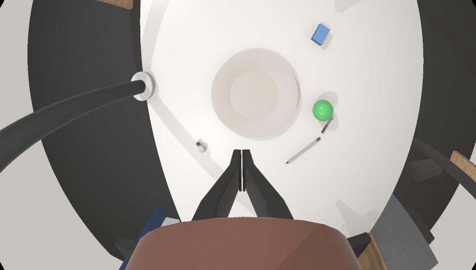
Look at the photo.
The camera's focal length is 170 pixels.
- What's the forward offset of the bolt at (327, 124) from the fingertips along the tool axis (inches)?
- 11.1 in
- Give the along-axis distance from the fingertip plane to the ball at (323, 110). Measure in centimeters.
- 24.1 cm
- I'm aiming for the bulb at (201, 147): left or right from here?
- left
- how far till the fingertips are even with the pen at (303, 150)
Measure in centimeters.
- 29.4 cm
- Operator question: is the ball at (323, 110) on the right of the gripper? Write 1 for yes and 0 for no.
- 1
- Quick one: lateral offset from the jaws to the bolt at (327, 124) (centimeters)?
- right by 24.2 cm
